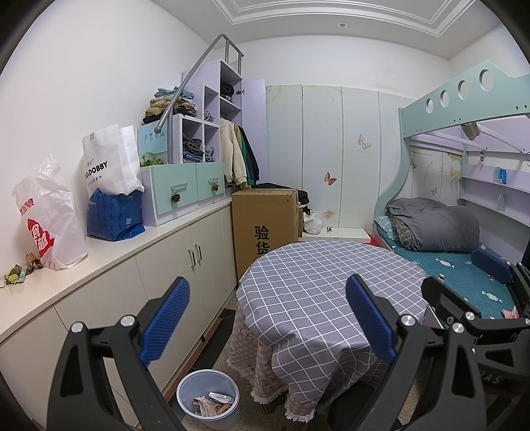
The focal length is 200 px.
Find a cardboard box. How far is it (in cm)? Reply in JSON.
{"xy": [264, 214], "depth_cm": 140.0}
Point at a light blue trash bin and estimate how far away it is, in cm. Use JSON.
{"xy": [203, 382], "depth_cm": 64.4}
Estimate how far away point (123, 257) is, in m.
0.568
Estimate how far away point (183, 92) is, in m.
1.024
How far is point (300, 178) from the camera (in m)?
1.967
